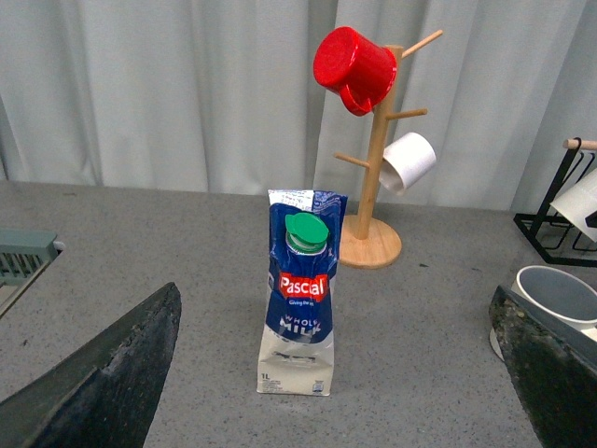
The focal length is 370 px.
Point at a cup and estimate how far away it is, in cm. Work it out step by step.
Location: (353, 67)
Opposite edges: (324, 39), (385, 95)
Size in the image = √((385 − 324)² + (95 − 39)²) = 83 px
True size ≈ 9.1 cm
Depth = focal length × true size ÷ size in the image = 370 × 9.1 ÷ 83 = 40.6 cm
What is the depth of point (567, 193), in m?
0.56
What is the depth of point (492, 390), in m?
0.39
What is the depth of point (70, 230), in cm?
59.3
